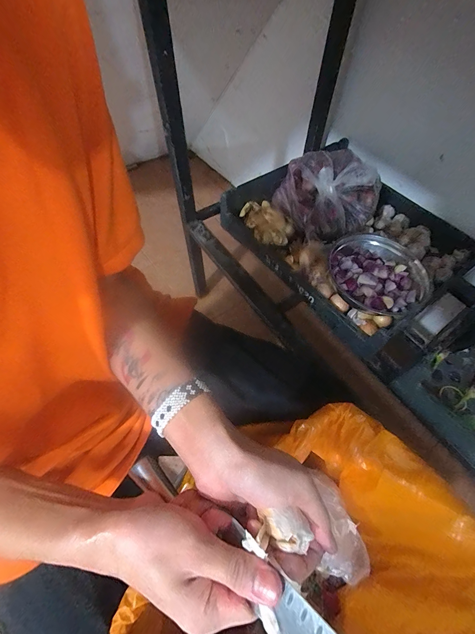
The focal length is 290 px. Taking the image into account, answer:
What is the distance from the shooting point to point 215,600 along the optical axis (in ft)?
0.603

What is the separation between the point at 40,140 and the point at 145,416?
0.314 m

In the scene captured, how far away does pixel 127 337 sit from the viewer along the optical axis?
0.288 m

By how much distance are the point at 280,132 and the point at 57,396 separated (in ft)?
3.907

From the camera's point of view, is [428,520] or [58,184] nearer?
[58,184]

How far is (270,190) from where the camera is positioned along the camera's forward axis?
85.6 centimetres

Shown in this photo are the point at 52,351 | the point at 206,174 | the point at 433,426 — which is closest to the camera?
the point at 52,351

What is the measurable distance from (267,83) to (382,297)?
939mm

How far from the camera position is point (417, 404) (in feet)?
1.917

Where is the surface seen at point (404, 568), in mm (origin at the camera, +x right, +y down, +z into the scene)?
(248, 373, 428)

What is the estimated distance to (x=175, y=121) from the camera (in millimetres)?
637

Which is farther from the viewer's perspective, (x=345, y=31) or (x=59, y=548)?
(x=345, y=31)

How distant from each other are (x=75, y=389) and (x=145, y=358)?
0.106m

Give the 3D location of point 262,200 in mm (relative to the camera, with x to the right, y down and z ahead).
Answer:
(76, -353, 878)

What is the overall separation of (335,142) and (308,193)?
0.286m

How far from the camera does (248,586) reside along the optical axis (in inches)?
7.05

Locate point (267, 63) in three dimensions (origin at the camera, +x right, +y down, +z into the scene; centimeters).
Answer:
(10.4, -88.8, 100.9)

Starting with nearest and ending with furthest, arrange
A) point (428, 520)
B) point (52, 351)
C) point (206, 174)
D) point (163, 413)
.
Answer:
1. point (163, 413)
2. point (52, 351)
3. point (428, 520)
4. point (206, 174)

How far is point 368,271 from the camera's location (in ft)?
2.165

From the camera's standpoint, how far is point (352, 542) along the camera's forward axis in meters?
0.423

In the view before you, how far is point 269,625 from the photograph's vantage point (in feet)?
0.571

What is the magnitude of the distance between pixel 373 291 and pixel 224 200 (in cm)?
45.2
